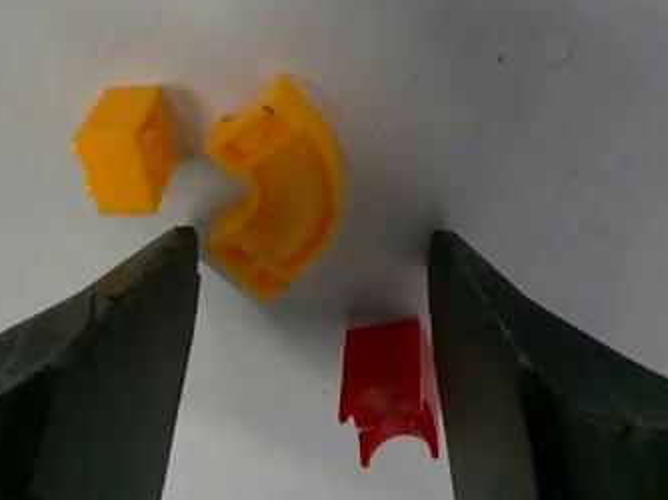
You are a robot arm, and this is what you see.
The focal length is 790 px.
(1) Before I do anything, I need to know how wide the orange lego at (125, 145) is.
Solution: 0.017 m
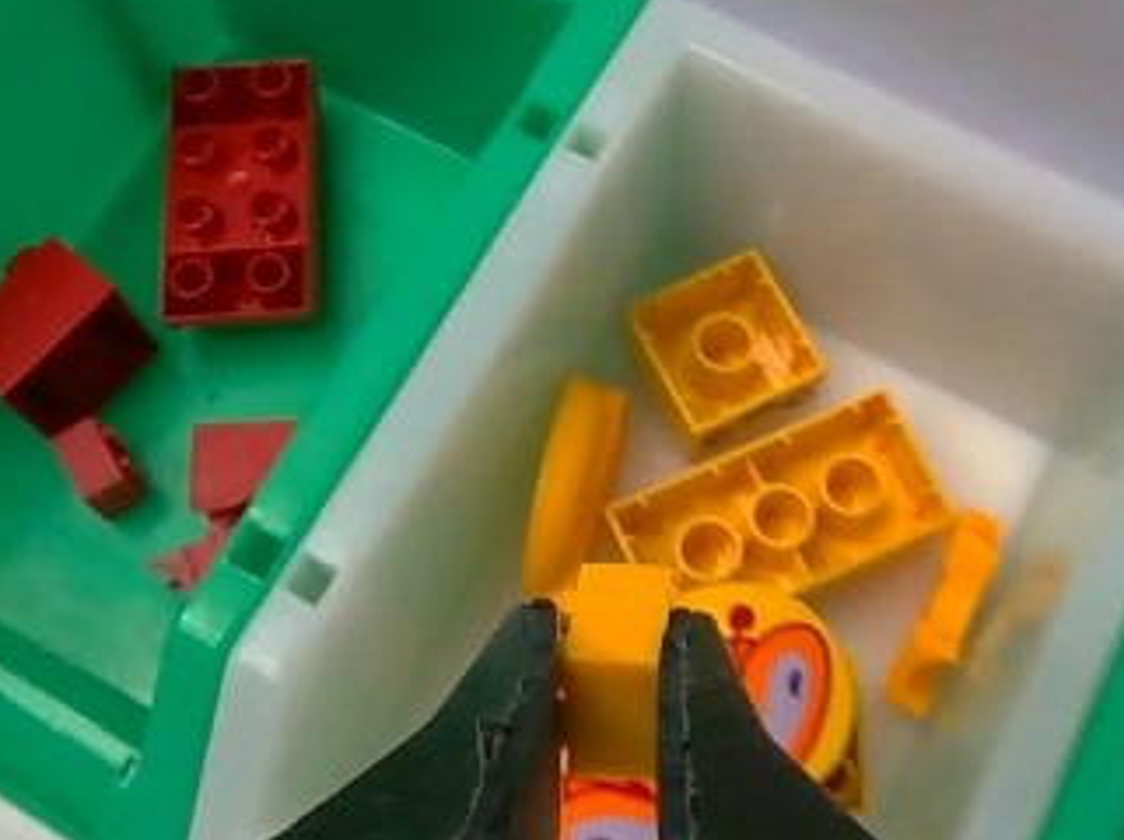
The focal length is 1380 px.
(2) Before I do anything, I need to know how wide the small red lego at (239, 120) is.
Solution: 0.032 m
